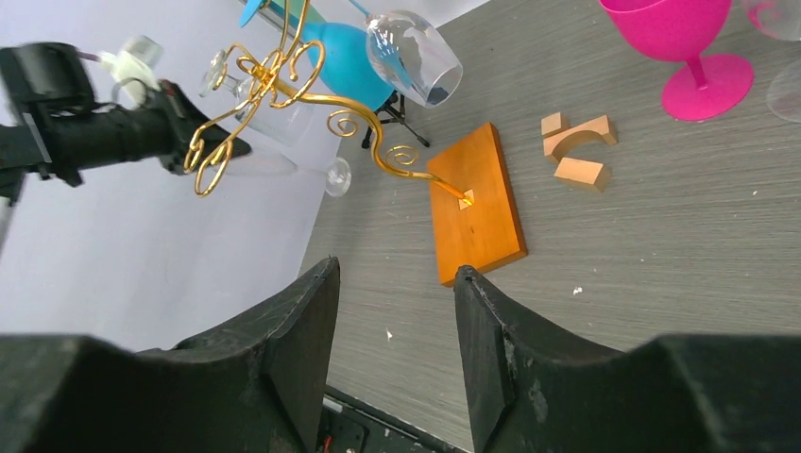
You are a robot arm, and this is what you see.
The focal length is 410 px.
Turning the picture 90 degrees clockwise into portrait, which half would hold the pink goblet at pixel (x=669, y=28), the top or bottom?
Bottom
Which direction, left or right, would a camera pan that heads away from the stem at pixel (x=699, y=75)?
Left
After a quarter turn to the right, which edge would the pink goblet at pixel (x=669, y=28) be closer to, the top or bottom?
Bottom
